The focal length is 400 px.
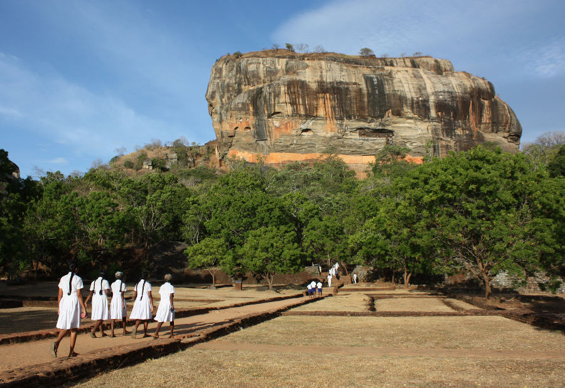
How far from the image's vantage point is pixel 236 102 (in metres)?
67.3

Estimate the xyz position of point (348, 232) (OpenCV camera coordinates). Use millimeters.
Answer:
(5027, 2930, 30547)

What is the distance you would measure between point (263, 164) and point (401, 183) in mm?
42445

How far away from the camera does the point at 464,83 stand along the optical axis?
225 feet

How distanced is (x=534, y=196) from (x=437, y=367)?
524 inches

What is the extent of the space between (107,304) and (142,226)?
26786 mm

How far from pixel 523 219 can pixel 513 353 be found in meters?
11.8

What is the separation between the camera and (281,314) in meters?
13.6

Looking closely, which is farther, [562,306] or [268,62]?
[268,62]

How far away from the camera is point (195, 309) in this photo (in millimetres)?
13039

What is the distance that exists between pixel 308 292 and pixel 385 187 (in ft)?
47.7

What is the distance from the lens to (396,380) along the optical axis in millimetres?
5039

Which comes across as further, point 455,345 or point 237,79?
point 237,79

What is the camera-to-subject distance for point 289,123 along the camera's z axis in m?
66.0

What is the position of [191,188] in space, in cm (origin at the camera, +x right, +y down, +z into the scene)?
(-1061, -70, 4706)

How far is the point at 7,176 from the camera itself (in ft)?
101

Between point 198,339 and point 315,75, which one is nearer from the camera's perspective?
point 198,339

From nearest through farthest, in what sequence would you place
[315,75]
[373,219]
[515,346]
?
[515,346], [373,219], [315,75]

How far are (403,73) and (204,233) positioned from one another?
4933 cm

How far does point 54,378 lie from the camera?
184 inches

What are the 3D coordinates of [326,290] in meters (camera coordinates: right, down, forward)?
(2.85, 6.29, 26.27)

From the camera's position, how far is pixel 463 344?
7828mm

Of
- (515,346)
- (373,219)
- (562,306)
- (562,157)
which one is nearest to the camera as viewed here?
(515,346)
